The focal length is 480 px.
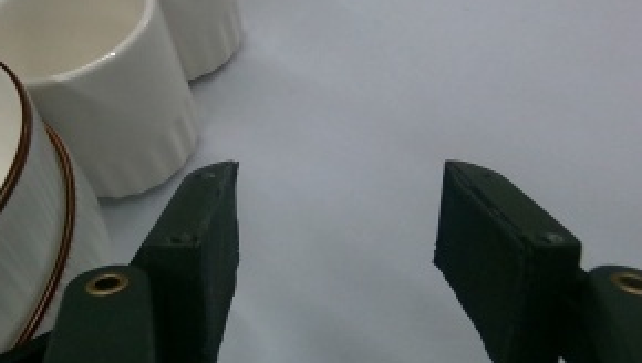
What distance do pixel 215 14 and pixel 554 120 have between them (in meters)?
0.152

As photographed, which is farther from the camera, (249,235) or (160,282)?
(249,235)

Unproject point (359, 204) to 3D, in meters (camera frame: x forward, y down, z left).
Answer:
(0.188, 0.009, -0.015)

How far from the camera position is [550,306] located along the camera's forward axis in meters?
0.073

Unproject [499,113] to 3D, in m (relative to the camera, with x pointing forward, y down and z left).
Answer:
(0.208, -0.029, -0.076)

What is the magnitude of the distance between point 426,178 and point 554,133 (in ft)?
0.189

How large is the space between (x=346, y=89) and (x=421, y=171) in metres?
0.055

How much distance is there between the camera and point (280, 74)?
22.9 cm

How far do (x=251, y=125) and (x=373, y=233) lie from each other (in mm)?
74

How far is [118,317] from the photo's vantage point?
0.062 meters

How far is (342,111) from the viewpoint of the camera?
0.702 ft

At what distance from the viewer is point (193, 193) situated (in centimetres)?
8.9

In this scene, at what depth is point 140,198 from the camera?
0.638 ft

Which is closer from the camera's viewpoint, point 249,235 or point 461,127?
point 249,235

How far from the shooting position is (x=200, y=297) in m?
0.074

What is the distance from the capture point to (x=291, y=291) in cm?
17.0

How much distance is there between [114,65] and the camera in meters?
0.143

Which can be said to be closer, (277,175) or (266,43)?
(277,175)

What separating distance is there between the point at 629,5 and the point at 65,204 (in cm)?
26.7

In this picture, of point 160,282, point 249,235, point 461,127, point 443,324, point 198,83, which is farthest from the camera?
point 198,83

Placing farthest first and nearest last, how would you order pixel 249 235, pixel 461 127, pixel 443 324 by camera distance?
1. pixel 461 127
2. pixel 249 235
3. pixel 443 324

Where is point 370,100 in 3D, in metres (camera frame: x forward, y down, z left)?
(0.217, -0.036, -0.022)

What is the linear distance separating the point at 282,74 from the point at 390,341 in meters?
0.132
